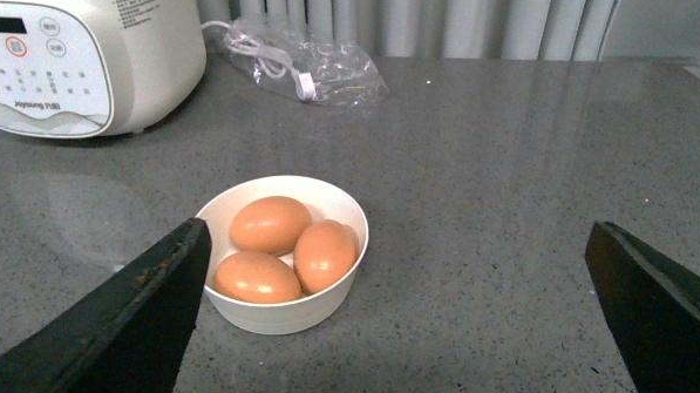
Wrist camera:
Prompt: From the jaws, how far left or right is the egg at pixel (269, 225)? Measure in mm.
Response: That's 65 mm left.

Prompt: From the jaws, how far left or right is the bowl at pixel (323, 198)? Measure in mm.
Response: That's 30 mm left.

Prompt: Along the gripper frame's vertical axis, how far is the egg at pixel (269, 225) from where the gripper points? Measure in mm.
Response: It's 150 mm down.

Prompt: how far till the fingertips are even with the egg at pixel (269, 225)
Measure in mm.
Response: 169 mm or so.

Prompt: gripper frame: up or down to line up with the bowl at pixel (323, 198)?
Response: It's down.

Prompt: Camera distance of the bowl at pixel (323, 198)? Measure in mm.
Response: Maybe 351 mm.

